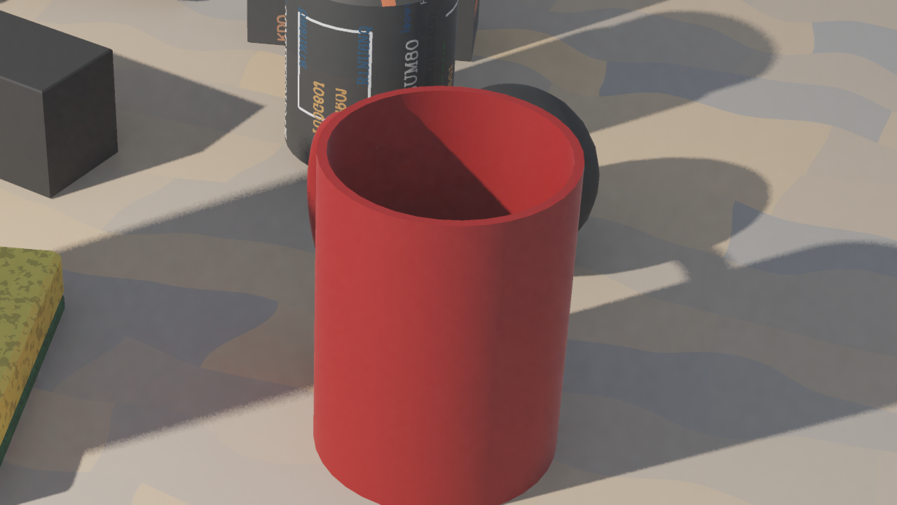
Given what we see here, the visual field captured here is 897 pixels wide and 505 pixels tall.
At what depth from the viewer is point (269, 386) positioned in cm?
68.3

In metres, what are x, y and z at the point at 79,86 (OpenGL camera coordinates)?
(-0.141, 0.063, -0.765)

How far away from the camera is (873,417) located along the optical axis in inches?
26.95

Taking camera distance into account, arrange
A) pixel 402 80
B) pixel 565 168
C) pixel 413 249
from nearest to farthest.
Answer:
1. pixel 413 249
2. pixel 565 168
3. pixel 402 80

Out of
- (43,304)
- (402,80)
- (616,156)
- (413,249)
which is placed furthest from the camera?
(616,156)

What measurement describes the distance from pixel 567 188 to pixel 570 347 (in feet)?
0.42

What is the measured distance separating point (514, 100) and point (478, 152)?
24 mm

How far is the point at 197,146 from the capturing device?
2.659 ft

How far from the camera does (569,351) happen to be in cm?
70.7

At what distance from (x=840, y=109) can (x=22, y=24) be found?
1.130 feet

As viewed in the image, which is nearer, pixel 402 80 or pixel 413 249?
pixel 413 249

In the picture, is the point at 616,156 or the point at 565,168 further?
the point at 616,156

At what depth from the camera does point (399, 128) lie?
2.100 feet

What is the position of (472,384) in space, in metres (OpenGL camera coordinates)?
(0.007, -0.040, -0.605)

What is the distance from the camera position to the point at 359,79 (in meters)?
0.76

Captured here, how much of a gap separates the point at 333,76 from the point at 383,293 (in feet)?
0.62

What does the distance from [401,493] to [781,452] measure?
5.16 inches

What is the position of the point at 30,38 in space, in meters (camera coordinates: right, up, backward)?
(-0.162, 0.083, -0.779)

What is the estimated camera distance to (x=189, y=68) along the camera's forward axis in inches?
33.98

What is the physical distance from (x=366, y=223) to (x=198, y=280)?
0.17 m

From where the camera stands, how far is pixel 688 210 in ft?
2.58

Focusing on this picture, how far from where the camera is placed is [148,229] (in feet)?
2.49

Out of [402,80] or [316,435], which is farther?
[402,80]
